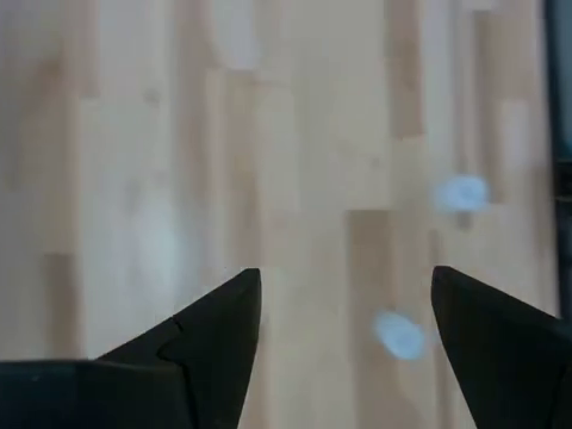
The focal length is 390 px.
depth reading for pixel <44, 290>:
37.9 centimetres.
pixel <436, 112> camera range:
40.1 centimetres.
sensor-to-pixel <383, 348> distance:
39.2 centimetres.
